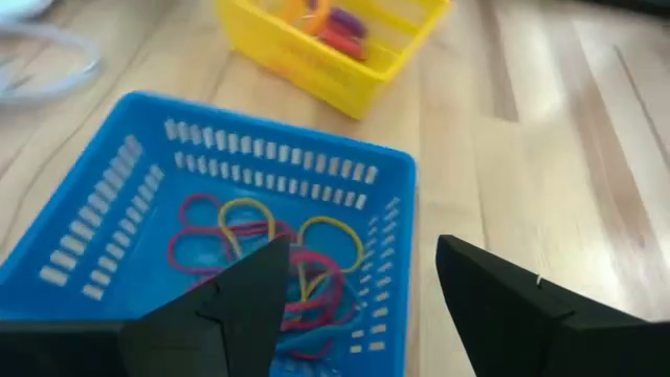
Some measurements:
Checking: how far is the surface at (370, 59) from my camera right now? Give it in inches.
It's about 11.5 inches away.
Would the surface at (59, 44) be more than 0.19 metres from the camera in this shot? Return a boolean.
True
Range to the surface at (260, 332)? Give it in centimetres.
I'd say 7.6 centimetres.
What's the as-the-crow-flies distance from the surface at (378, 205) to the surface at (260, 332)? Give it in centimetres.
My estimate is 13.5 centimetres.
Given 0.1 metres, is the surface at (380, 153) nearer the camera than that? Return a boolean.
False
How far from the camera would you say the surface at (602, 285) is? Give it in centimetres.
21.8 centimetres or so.
